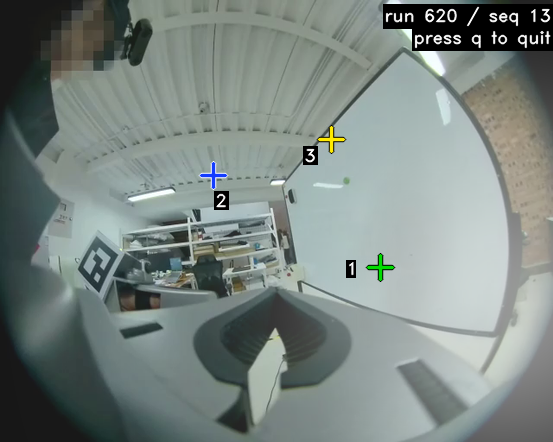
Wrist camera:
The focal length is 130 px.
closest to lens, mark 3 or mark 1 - Mark 1
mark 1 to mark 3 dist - 0.63 m
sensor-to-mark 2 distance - 2.90 m
